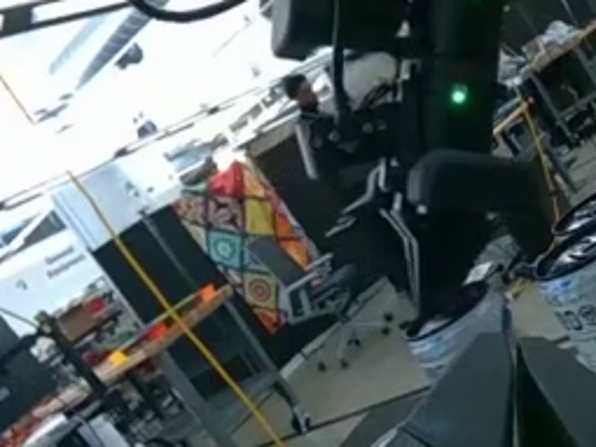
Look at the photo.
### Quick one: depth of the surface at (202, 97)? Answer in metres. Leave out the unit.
5.304

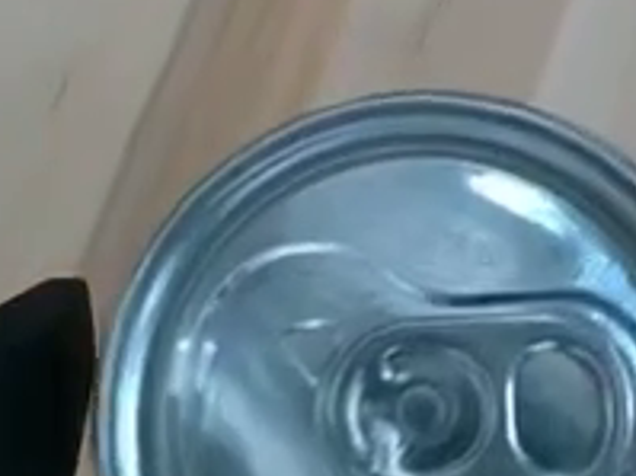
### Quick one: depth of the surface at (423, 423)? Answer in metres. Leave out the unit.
0.087

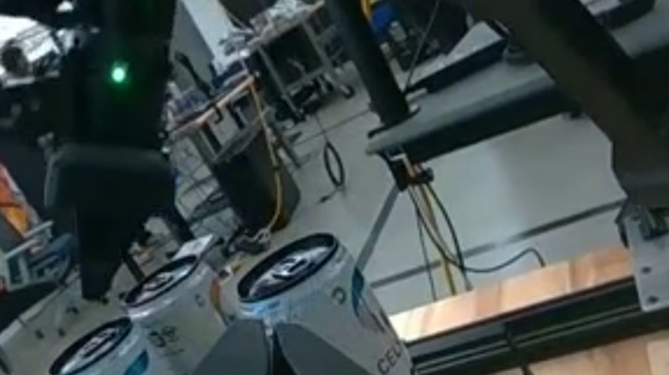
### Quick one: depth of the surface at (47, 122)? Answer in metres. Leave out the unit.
0.388

